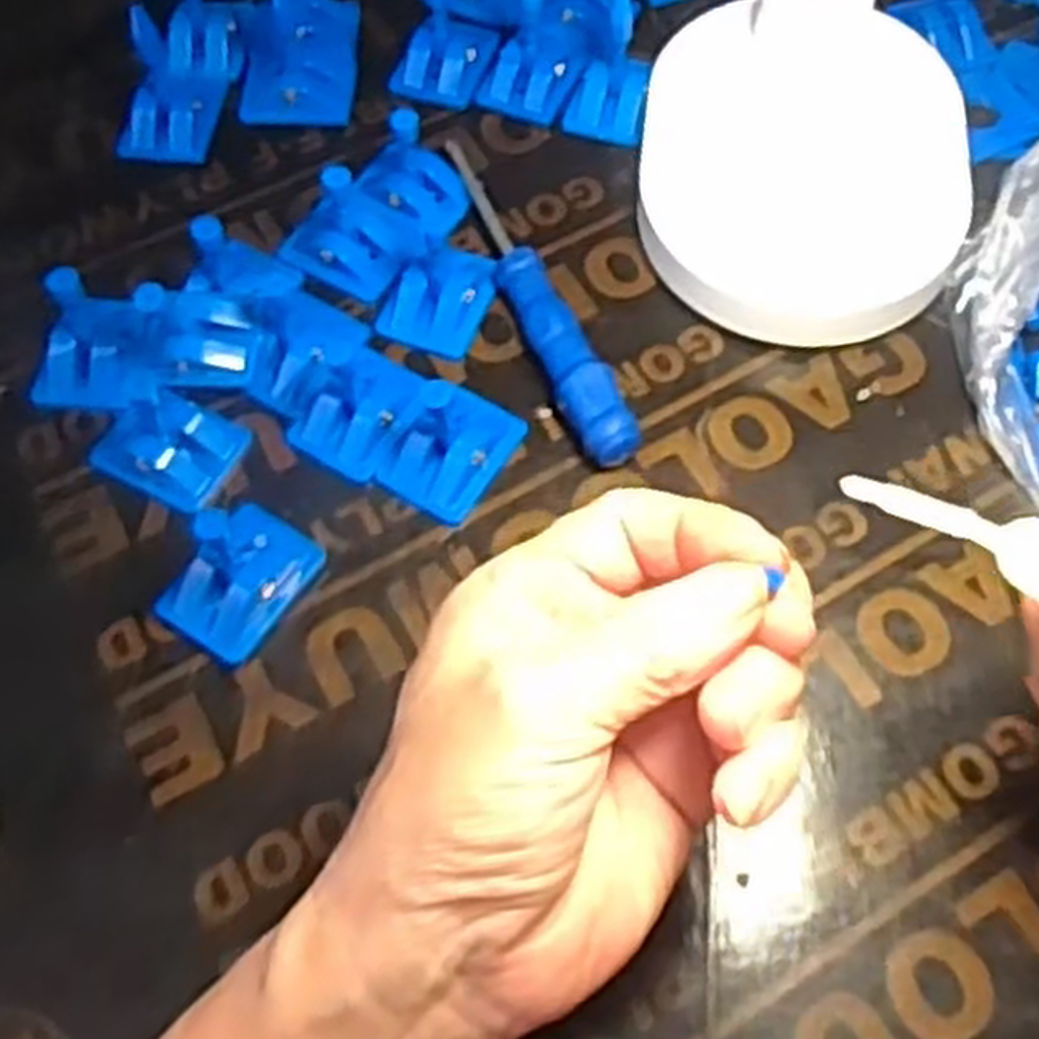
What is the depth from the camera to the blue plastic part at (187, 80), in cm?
49.1
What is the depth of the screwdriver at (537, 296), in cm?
44.8
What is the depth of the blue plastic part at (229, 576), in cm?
38.8
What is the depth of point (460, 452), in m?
0.402
